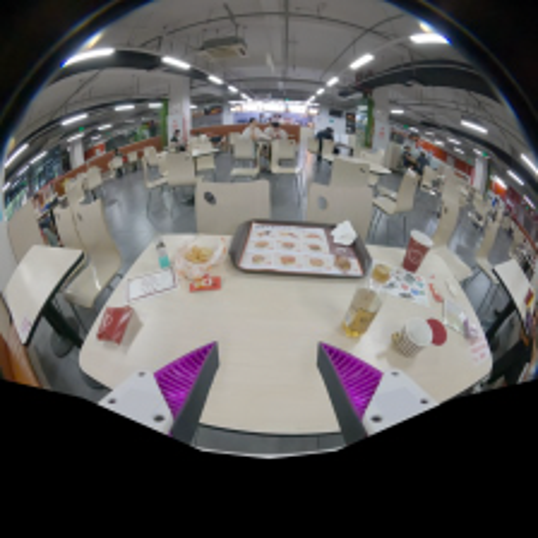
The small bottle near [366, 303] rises 13 centimetres from the table.
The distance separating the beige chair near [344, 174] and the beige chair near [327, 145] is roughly 291 centimetres.
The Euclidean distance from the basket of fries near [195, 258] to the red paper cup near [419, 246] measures 68 centimetres.
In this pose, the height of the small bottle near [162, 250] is 7 centimetres.
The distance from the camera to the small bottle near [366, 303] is 35 centimetres.
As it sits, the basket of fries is 5 centimetres tall.
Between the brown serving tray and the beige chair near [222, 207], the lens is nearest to the brown serving tray.
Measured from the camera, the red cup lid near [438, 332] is 40 centimetres away.
